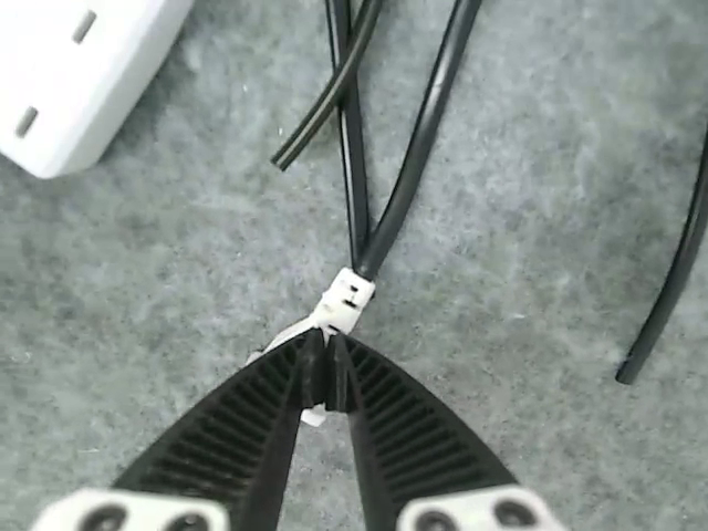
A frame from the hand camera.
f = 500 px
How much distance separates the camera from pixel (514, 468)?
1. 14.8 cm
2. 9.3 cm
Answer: 1. 14.8 cm
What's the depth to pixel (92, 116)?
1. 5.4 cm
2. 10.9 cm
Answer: 2. 10.9 cm
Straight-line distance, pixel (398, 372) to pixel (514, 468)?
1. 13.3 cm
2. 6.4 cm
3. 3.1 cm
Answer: 2. 6.4 cm
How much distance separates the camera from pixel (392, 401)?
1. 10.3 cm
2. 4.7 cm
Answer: 1. 10.3 cm
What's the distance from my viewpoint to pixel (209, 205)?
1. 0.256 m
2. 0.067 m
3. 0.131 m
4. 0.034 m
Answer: 3. 0.131 m
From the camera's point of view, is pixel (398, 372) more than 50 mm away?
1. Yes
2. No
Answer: 1. Yes
